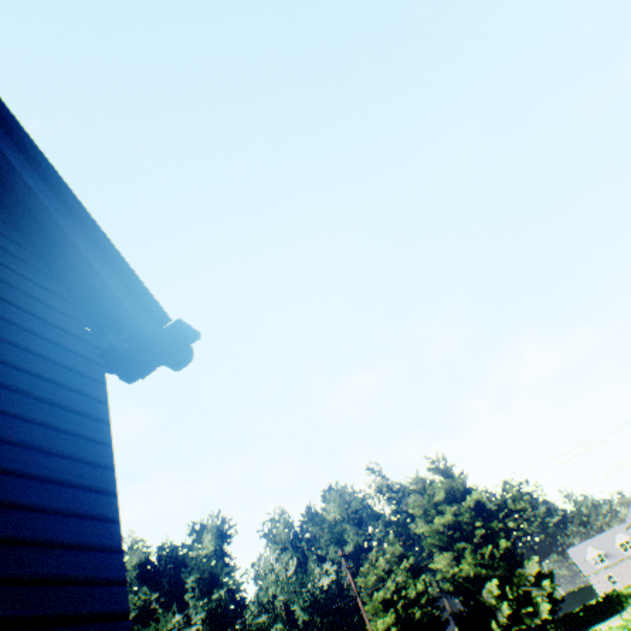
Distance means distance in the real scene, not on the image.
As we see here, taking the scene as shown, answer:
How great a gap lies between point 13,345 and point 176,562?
5302 centimetres

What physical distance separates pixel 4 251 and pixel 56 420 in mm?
1313

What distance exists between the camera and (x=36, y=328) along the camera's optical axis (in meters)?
2.88

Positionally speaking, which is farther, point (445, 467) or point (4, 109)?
point (445, 467)

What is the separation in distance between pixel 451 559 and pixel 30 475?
70.2 metres

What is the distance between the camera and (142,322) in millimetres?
3296

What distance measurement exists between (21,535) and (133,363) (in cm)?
160

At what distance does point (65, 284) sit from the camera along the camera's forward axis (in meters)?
3.40

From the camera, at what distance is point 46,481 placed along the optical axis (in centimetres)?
232

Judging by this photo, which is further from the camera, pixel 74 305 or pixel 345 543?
pixel 345 543

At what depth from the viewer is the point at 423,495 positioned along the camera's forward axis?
67298 mm

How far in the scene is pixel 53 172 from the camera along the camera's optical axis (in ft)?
10.6

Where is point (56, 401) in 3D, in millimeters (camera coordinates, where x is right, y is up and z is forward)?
(-1603, -532, 2686)

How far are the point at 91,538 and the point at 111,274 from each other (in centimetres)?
182

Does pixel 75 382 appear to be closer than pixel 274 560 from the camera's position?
Yes

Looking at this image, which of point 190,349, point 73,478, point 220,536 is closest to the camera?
point 73,478

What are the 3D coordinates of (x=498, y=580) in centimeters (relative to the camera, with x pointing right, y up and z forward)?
(2256, -3313, 5892)

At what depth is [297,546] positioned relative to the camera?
6816cm

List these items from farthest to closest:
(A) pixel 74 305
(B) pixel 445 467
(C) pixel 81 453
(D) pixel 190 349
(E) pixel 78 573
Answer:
(B) pixel 445 467, (D) pixel 190 349, (A) pixel 74 305, (C) pixel 81 453, (E) pixel 78 573

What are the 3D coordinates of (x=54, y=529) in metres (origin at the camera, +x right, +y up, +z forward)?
(-1.32, -1.08, 2.21)

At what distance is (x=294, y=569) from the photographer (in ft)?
214

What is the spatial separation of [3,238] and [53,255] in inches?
13.6

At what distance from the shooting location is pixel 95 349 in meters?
3.34
